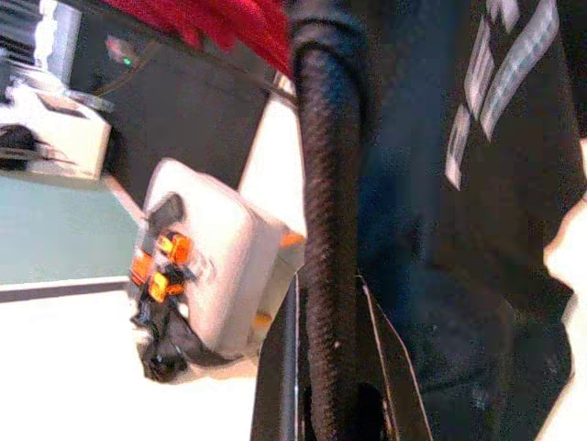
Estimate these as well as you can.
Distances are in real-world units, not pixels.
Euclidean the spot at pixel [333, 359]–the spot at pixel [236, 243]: 0.961 meters.
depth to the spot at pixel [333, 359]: 0.061 meters.
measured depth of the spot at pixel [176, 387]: 1.088 meters.
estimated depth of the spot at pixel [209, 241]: 1.051 meters.
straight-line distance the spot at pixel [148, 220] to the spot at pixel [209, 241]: 0.303 meters.
